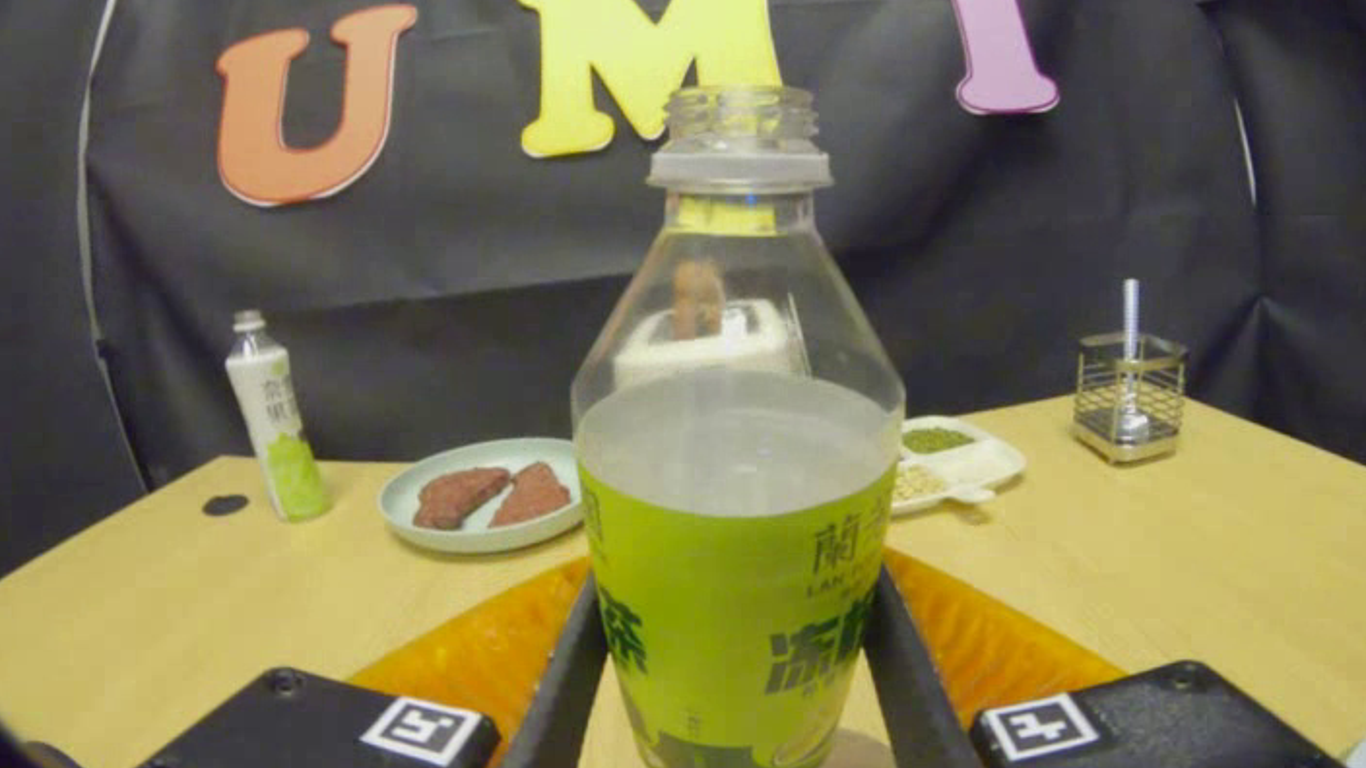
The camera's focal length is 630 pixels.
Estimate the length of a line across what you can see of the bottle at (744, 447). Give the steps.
Actual span ~ 5.5 cm
Endpoints: (575, 447), (897, 447)
Apparent span = 897 - 575 = 322 px
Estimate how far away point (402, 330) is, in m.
0.622
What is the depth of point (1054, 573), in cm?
29.8
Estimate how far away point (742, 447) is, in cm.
9.3
